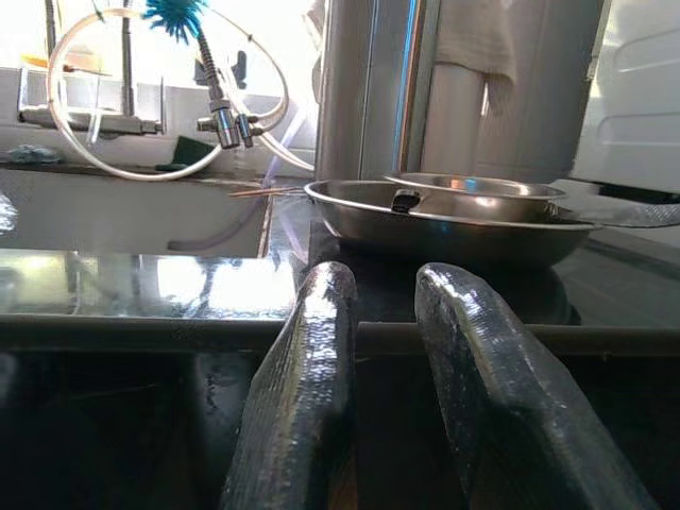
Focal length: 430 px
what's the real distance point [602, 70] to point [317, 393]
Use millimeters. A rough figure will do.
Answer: 639 mm
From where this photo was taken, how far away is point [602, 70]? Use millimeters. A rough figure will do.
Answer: 535 mm
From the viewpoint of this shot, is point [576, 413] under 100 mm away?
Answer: yes
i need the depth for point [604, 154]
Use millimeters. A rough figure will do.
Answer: 524 mm
